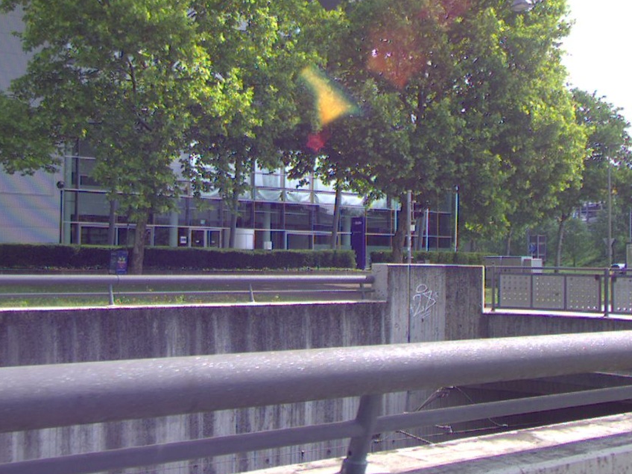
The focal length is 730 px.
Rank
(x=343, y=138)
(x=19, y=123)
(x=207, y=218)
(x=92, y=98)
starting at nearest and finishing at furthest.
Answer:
(x=19, y=123) < (x=92, y=98) < (x=343, y=138) < (x=207, y=218)

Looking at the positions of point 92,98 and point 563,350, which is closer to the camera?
point 563,350

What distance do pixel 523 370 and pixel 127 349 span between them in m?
7.66

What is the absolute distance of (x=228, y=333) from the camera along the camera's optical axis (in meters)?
10.9

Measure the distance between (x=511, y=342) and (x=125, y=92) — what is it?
15365mm

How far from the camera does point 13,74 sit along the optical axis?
133ft

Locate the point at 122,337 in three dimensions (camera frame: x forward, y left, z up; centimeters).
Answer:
(983, 266, -133)

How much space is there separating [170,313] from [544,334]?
7.26m

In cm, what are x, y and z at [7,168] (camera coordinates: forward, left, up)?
(4022, 1765, 376)

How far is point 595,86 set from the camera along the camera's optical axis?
66.9m

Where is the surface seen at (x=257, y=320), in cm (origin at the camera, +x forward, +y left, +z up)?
(1122, 91, -124)

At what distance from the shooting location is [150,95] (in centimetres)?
2500

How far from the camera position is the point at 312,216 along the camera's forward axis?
6375 cm

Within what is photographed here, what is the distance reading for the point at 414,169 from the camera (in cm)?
2682

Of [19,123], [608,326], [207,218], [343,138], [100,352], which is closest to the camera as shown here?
[100,352]

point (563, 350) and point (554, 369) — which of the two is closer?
point (563, 350)

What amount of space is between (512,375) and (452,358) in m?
1.71

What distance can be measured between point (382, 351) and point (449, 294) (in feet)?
6.14

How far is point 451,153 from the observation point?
27079 mm

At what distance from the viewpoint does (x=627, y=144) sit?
64.5 metres

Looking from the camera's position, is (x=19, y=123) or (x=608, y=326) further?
(x=19, y=123)

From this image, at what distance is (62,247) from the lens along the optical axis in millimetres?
31028

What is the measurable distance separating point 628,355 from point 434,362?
10.1 feet
